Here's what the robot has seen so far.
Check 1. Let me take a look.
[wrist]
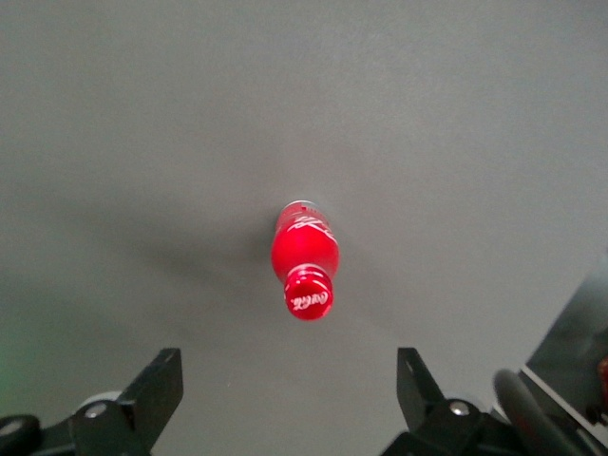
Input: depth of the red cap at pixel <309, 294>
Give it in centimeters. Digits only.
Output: 21.1
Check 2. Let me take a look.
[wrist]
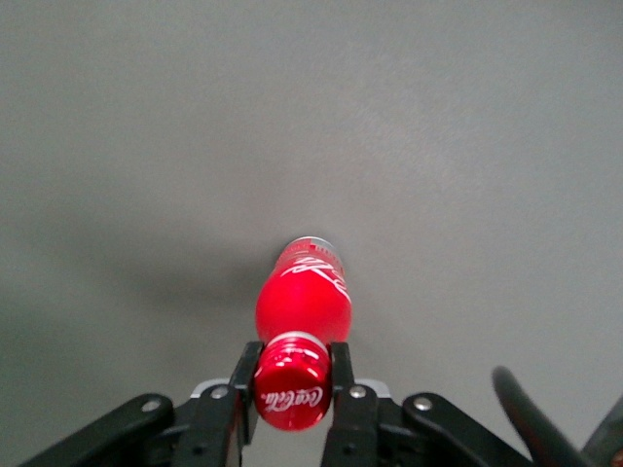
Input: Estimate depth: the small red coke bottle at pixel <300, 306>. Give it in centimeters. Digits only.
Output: 16.5
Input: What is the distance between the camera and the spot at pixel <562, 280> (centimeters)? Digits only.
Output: 33.1
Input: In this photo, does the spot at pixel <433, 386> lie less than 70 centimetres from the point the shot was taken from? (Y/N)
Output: Y
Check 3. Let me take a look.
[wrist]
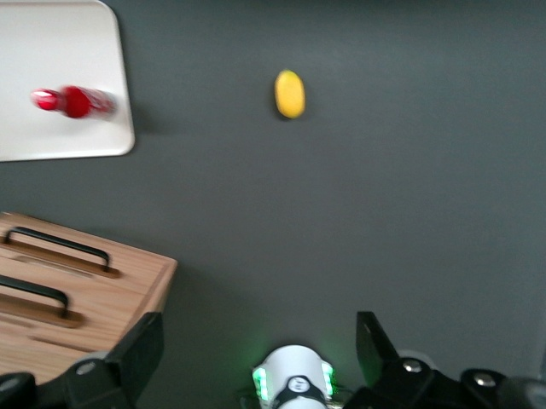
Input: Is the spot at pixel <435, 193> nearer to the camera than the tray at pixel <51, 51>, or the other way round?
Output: tray at pixel <51, 51>
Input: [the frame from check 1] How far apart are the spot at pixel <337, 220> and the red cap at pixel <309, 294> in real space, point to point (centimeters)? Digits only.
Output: 18.0
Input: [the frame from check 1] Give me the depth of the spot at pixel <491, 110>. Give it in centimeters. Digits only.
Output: 36.8
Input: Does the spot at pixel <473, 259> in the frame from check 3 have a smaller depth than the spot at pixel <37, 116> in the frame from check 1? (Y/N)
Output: N
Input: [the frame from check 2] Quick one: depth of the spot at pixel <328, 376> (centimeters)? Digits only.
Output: 12.6
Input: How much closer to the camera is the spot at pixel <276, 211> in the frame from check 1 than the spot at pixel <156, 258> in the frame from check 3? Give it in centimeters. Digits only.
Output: 28.4
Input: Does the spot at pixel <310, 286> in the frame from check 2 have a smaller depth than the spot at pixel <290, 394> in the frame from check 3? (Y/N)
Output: Y
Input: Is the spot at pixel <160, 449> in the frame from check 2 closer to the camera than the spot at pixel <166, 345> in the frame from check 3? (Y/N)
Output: Y
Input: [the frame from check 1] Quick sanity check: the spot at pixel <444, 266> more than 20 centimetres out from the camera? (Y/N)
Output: Y
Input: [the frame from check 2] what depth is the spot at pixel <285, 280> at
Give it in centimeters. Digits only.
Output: 18.3
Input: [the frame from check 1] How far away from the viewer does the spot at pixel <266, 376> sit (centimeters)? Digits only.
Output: 41.8
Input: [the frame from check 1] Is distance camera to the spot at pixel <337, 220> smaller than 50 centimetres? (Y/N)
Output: Y
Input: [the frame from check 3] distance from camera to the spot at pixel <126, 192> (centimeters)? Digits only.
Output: 64.6
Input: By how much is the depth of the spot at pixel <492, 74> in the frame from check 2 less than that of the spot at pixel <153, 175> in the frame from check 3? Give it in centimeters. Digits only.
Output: 34.1
